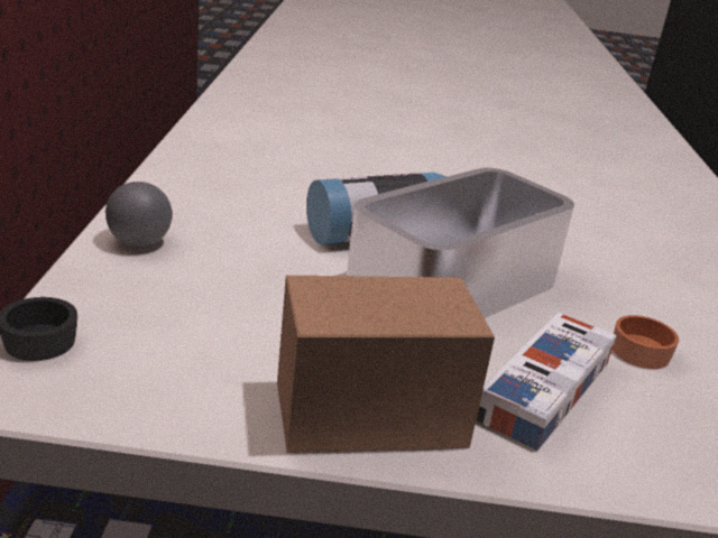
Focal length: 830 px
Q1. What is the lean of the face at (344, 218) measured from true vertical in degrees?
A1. Roughly 12°

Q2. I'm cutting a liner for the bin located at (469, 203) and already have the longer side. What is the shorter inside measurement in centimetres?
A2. Roughly 6 cm

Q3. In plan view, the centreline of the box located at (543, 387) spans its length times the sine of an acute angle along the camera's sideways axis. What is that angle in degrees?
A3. Roughly 31°

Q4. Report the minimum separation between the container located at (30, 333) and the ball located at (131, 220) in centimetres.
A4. Roughly 9 cm

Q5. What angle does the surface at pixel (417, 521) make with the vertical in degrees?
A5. Roughly 0°

